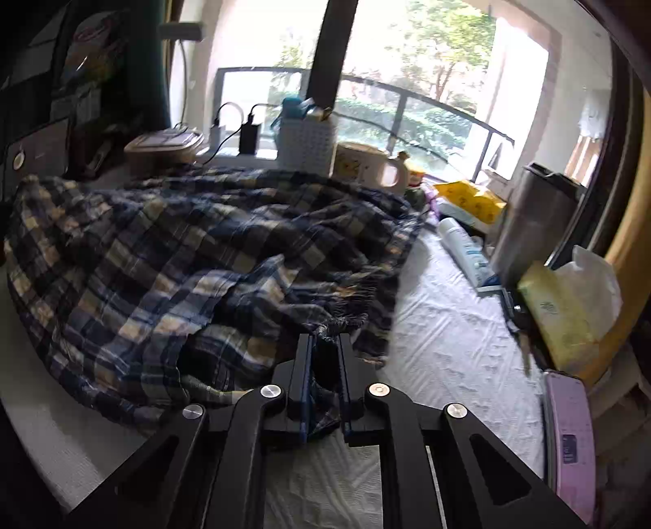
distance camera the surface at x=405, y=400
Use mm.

70

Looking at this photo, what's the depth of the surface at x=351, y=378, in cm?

8.3

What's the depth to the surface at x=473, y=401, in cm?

14.4

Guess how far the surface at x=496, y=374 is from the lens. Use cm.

16.4

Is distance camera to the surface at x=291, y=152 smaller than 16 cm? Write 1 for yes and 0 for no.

0

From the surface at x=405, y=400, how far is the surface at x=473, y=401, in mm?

122

